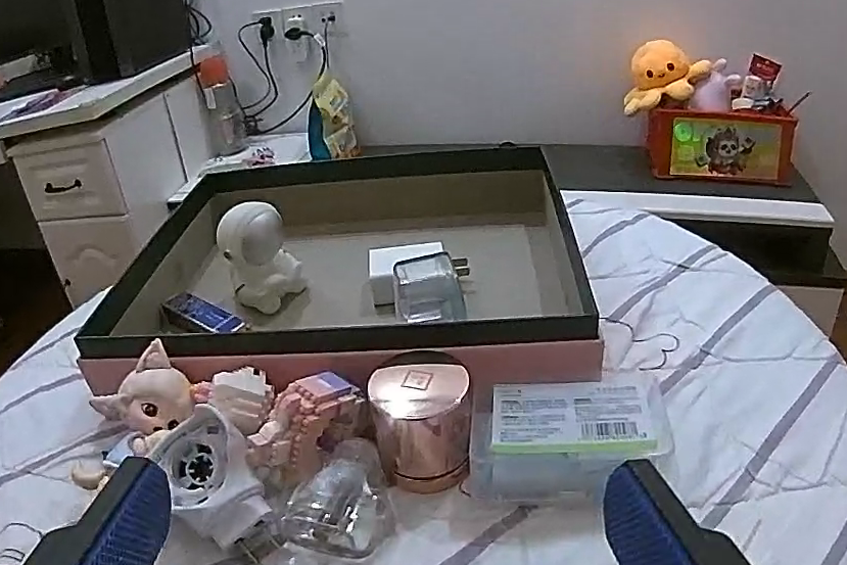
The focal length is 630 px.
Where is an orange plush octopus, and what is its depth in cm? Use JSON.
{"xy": [664, 78], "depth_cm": 117.1}
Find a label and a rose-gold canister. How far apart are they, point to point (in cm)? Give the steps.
Label: pixel (534, 419), depth ≈ 26.7 cm
Rose-gold canister: pixel (421, 391), depth ≈ 27.3 cm
Difference in the image plane ≈ 5.1 cm
Depth difference = 27.3 - 26.7 = 0.6 cm
Distance = √(difference in the image plane² + depth difference²) = √(5.1² + 0.6²) = 5.1 cm
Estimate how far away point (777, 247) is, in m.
1.12
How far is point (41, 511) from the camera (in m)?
0.29
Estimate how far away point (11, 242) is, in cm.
218.5
